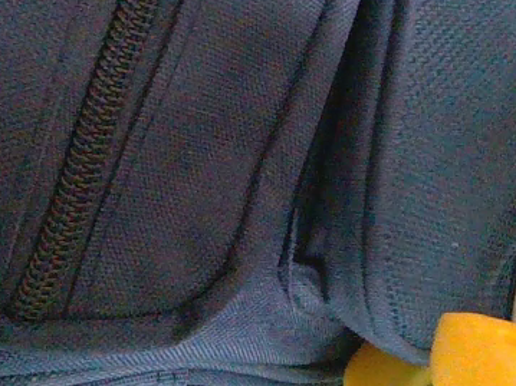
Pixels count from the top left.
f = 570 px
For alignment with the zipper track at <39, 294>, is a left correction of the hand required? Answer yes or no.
yes

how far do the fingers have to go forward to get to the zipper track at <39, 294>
5 millimeters

